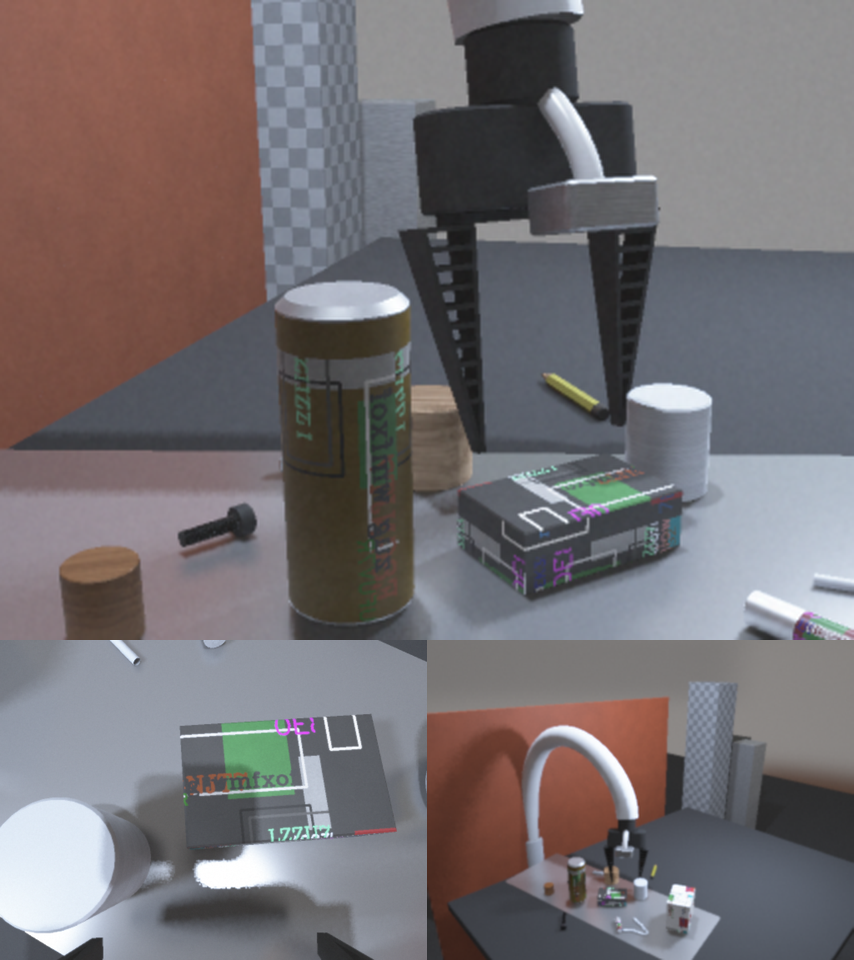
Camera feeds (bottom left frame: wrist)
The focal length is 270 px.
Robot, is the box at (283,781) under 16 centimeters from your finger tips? yep
